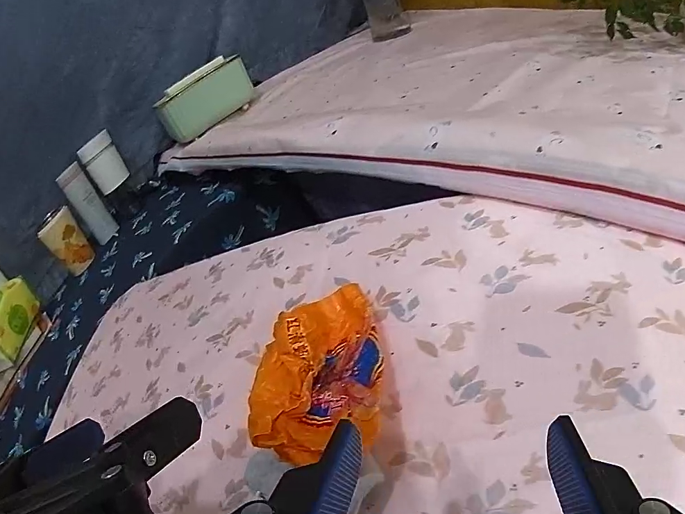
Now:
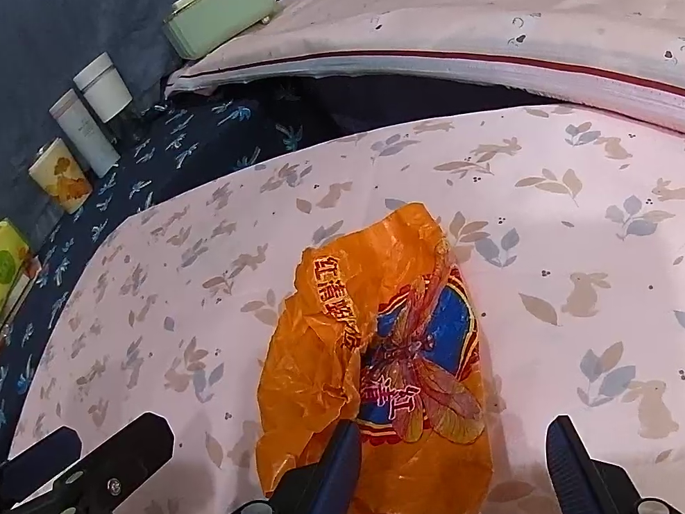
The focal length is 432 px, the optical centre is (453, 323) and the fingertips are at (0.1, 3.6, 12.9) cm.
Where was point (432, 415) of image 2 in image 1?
[353, 410]
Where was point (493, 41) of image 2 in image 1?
[414, 148]
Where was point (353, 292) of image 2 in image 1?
[310, 340]
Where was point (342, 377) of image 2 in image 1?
[301, 388]
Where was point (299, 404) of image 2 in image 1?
[274, 408]
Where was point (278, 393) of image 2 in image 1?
[261, 402]
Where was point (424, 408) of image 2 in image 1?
[349, 407]
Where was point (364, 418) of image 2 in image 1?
[313, 415]
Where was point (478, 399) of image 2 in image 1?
[377, 397]
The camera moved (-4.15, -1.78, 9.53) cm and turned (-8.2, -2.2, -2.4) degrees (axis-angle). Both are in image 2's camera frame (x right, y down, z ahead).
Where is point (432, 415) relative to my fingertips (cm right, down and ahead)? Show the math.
In image 1: (353, 410)
Lens distortion: small
Without the rotation = (353, 410) rotated by (8.2, 2.2, 2.4) degrees = (370, 343)
Shift in y = 343 - 415 = -72 px
Pixels from centre = 343 - 323 = 20 px
Depth = (focal length * move down - pixels from centre * move ahead) / shift = (432 * (-1.78) - 20 * 9.53) / (-72) = (-768.96 - 190.6) / (-72) = -959.56 / (-72) = 13.3 cm
Right of the camera = (x - centre x) * depth / focal length = (432 - 453) * 13.3 / 432 = -0.6 cm
Down from the camera = (y - centre y) * depth / focal length = (415 - 323) * 13.3 / 432 = 2.8 cm
From the fingertips = (right, down, depth) - fingertips = (-0.6, 2.8, 13.3) - (0.1, 3.6, 12.9) = (-0.7, -0.8, 0.4) cm
Is that point where the fingertips would close? maybe
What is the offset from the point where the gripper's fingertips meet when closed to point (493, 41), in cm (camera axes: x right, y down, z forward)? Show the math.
In image 1: (414, 148)
Lens distortion: too large to triangulate
Estimated depth: about 25.4 cm
Right of the camera: about 2.7 cm
Down from the camera: about -19.7 cm
From the fingertips = (right, down, depth) - fingertips = (2.7, -19.7, 25.4) - (0.1, 3.6, 12.9) = (2.6, -23.3, 12.5) cm
Is that point where the fingertips would close? no
